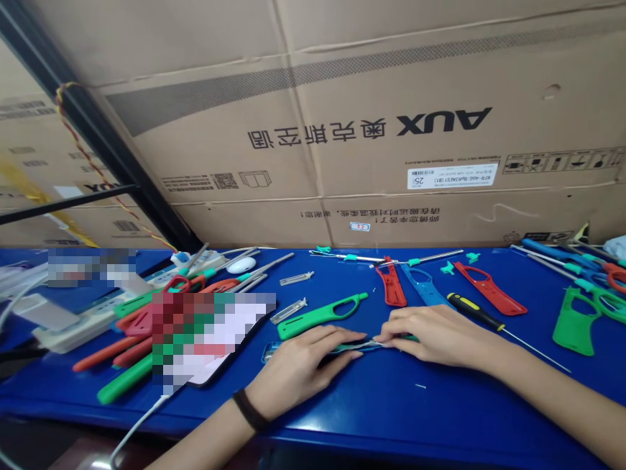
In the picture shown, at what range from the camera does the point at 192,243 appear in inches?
26.07

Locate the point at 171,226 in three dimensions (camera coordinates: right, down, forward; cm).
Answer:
(-31.8, -2.7, 61.3)

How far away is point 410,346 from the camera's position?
242 millimetres

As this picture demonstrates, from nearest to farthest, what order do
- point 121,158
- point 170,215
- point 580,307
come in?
point 580,307, point 121,158, point 170,215

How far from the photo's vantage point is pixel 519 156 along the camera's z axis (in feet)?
1.029

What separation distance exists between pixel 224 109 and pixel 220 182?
17.0cm

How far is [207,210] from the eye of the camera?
58.4 centimetres

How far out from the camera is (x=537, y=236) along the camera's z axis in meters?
0.403

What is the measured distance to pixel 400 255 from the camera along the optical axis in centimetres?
83.2

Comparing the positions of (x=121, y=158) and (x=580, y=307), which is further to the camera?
(x=121, y=158)

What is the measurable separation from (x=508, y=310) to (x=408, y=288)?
14.7 cm

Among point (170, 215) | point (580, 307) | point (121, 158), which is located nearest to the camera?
point (580, 307)

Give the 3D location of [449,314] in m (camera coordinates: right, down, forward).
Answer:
(0.154, 0.117, 0.233)

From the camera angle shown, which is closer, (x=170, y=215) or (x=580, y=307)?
(x=580, y=307)

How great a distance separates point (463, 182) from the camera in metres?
0.362

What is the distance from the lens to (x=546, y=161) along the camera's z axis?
0.305 m

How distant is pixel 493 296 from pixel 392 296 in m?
0.159

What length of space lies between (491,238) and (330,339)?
42.4 centimetres

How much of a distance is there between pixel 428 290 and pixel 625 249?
370 millimetres

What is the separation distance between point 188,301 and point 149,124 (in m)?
0.421

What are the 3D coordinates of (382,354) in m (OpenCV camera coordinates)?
(0.088, 0.194, 0.270)

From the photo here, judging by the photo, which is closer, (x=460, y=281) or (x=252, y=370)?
(x=252, y=370)

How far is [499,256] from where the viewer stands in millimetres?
402
